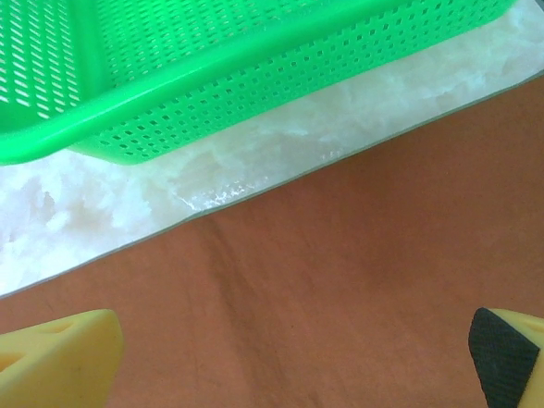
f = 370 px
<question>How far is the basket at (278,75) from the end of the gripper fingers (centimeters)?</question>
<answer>about 13.8 cm</answer>
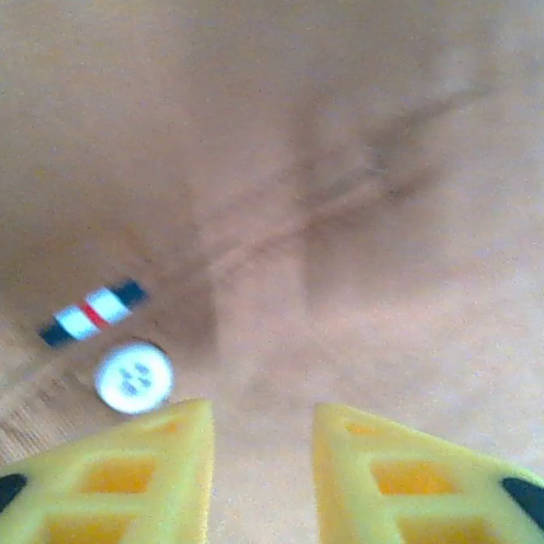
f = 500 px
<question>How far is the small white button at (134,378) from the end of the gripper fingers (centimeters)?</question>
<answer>about 3.7 cm</answer>
